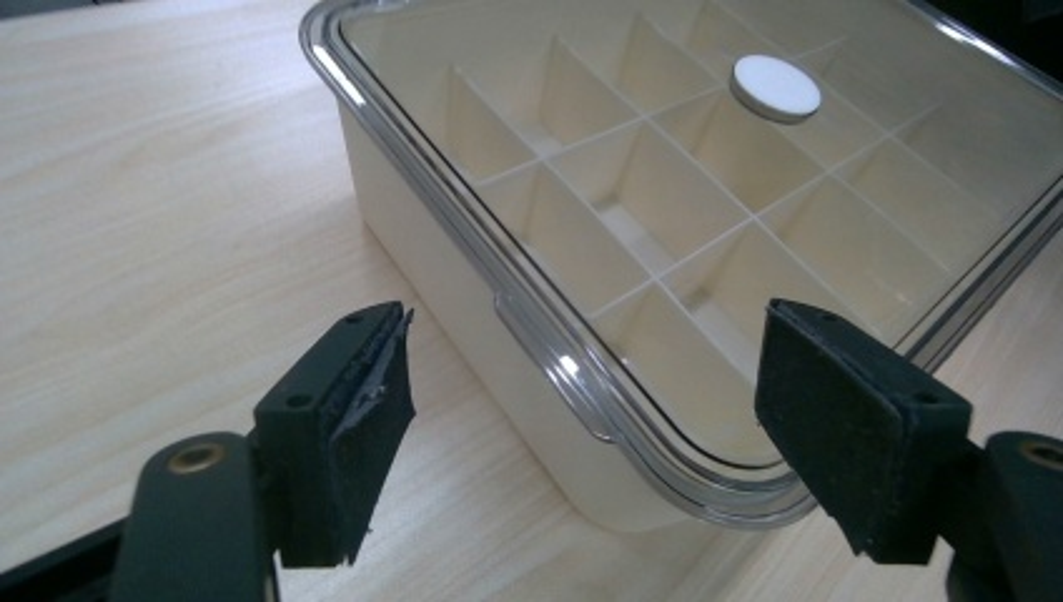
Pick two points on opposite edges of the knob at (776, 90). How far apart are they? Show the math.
Actual size ≈ 3.5 cm
Endpoints: (733, 69), (816, 110)
Apparent size = √((816 - 733)² + (110 - 69)²) = 93 px
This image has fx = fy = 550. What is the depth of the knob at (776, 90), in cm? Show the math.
Distance from the camera = focal length · actual size / apparent size = 550 · 3.5 / 93 = 20.7 cm
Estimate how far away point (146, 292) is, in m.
0.201
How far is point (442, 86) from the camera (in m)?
0.232
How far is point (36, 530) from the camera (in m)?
0.157
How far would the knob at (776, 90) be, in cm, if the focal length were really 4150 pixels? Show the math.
Distance from the camera = focal length · actual size / apparent size = 4150 · 3.5 / 93 = 156.2 cm
